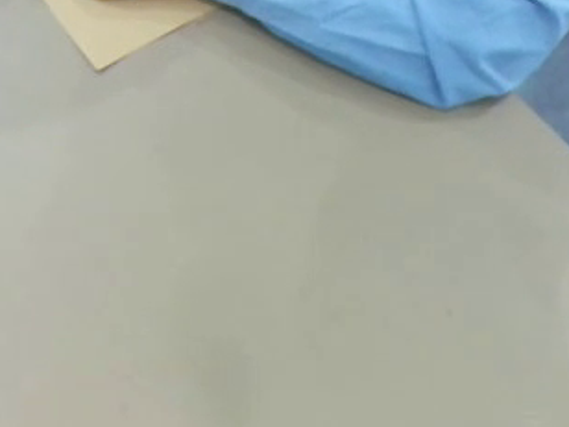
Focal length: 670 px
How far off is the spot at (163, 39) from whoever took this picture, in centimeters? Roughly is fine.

62

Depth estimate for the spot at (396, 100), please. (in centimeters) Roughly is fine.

59

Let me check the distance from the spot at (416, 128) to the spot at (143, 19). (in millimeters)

283

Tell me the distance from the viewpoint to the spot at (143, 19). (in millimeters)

628

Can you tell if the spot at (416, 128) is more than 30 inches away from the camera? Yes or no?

No.

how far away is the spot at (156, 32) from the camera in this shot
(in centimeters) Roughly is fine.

62

